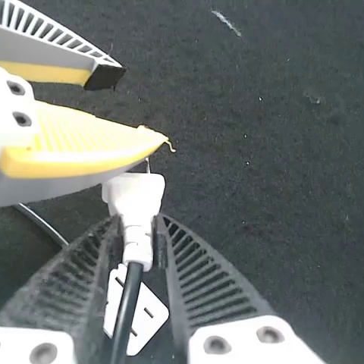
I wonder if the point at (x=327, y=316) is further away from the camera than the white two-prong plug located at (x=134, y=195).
yes
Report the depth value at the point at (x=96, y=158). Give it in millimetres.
93 mm
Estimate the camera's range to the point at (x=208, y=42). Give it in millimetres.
288 mm
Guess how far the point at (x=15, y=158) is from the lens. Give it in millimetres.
75 mm
